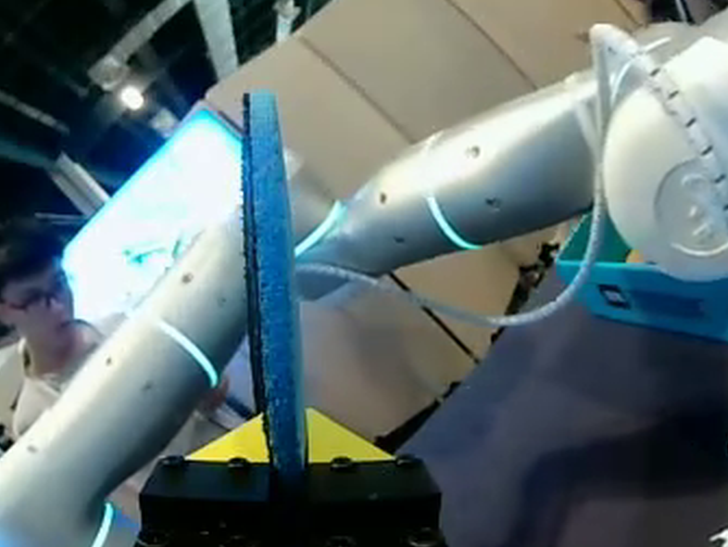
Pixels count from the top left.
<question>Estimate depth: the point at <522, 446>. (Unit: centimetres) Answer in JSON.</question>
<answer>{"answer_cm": 68}</answer>
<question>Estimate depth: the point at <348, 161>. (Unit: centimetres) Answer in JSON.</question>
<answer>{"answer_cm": 207}</answer>
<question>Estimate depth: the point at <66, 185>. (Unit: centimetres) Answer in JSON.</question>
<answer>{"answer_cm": 532}</answer>
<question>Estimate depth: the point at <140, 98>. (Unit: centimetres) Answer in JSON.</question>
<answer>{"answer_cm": 551}</answer>
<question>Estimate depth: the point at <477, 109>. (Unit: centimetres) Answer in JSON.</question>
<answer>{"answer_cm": 232}</answer>
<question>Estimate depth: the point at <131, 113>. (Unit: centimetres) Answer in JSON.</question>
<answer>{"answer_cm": 575}</answer>
